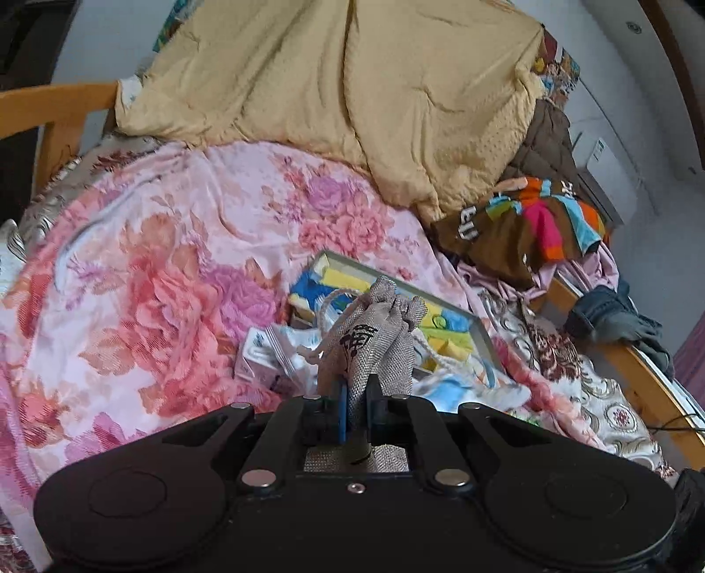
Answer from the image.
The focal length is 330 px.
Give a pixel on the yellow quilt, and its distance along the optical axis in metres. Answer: 353,88, 0.87 m
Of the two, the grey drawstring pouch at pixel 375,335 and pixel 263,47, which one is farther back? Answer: Pixel 263,47.
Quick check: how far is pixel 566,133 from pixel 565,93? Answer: 0.65 m.
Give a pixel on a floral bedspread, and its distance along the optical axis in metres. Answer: 146,282, 0.26 m
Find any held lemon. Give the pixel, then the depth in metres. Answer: I don't see any held lemon in this image.
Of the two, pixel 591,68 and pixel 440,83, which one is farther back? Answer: Pixel 591,68.
